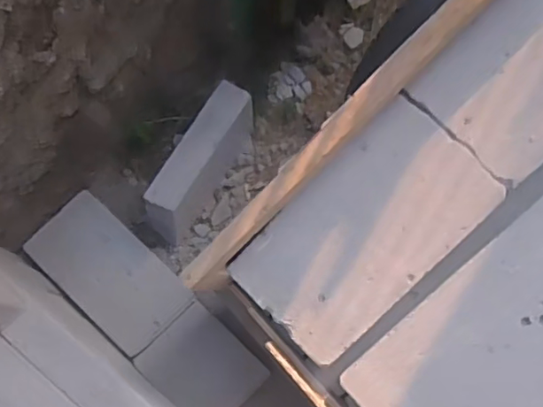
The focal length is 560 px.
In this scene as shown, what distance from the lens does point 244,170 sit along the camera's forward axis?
4.421ft

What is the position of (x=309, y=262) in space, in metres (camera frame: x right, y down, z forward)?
(0.050, 0.083, 0.764)

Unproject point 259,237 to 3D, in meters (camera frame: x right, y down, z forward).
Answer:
(-0.018, 0.051, 0.785)

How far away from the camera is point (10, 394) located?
32.11 inches

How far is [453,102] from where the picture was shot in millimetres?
724

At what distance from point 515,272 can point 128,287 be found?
78.3cm

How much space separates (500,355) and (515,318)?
4.9 centimetres

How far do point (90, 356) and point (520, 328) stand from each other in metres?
0.603

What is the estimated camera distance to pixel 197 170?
1.163 metres

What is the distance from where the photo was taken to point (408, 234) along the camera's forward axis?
0.731m

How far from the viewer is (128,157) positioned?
127.1 centimetres

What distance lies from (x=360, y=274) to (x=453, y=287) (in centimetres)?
11.4

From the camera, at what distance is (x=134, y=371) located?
44.73 inches

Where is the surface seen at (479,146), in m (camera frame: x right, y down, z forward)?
(0.249, -0.064, 0.717)

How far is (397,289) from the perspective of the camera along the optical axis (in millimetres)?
729

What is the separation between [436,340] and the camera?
2.341ft

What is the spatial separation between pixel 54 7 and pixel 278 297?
511 mm

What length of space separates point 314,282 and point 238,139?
64.4cm
